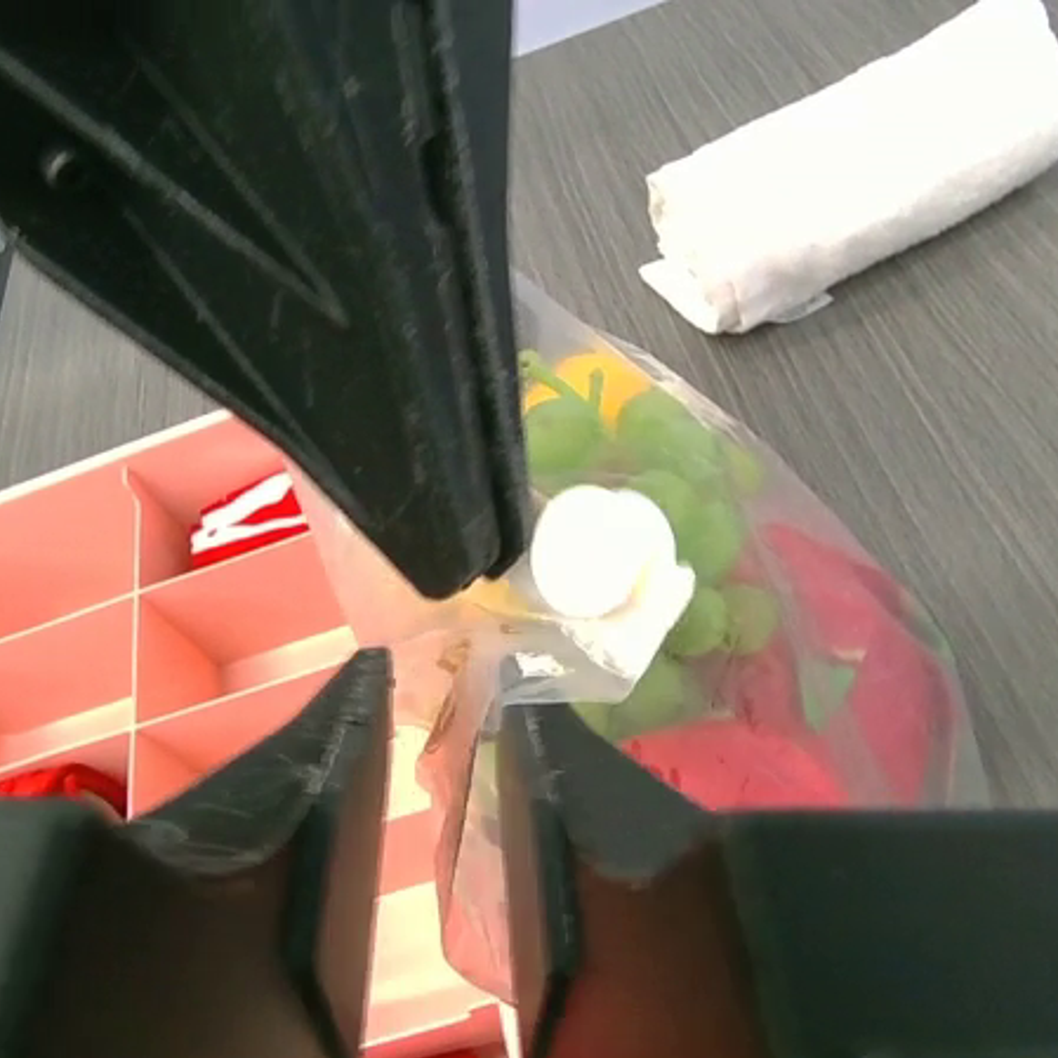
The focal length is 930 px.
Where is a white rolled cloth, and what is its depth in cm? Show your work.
Location: (865, 166)
Edges: (817, 93), (900, 252)
Span in the image = √((900 − 817)² + (252 − 93)²) = 179 px
Physical span ≈ 7.9 cm
Depth = focal length × physical span ÷ span in the image = 930 × 7.9 ÷ 179 = 41.0 cm
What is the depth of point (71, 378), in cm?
57.0
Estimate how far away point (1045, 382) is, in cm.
37.0
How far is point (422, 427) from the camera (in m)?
0.103
